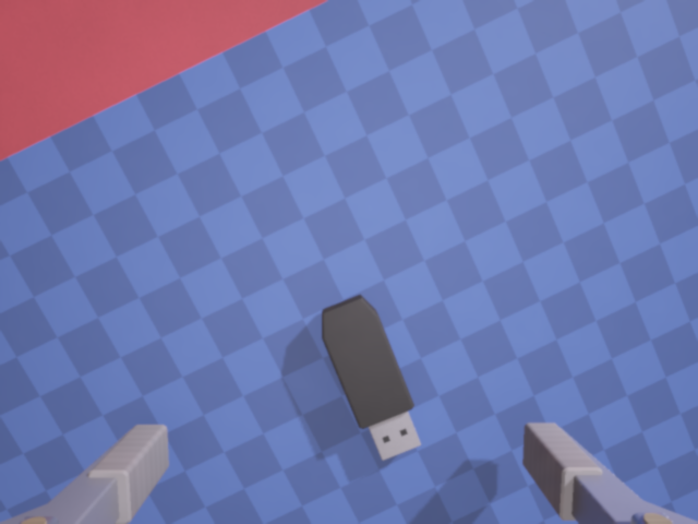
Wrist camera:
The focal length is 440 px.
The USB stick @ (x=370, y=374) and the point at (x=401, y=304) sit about 2.2cm from each other.
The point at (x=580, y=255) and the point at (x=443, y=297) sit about 4.2cm from each other.
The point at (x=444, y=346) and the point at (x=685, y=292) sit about 7.3cm from each other.
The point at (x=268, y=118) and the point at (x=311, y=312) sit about 5.5cm from each other.
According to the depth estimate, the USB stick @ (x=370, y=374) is 12.0cm from the camera.
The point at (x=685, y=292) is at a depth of 13.0cm.
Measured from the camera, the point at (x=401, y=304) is 12.7cm away.
